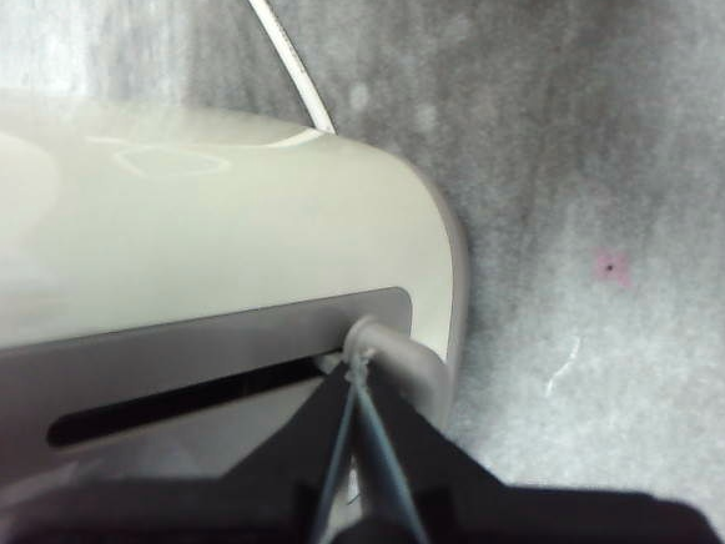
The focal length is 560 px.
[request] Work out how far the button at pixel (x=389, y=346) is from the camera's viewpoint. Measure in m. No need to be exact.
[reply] It's about 0.14 m away.
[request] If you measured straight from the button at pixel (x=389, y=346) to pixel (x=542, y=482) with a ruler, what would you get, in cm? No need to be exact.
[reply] Just about 9 cm.
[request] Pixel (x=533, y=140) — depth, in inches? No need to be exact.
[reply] Roughly 7 in from the viewpoint.
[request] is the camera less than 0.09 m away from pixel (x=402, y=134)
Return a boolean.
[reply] false
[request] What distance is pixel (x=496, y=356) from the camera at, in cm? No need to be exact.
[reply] The camera is 20 cm from pixel (x=496, y=356).
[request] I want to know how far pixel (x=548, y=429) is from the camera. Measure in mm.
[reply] Around 186 mm.
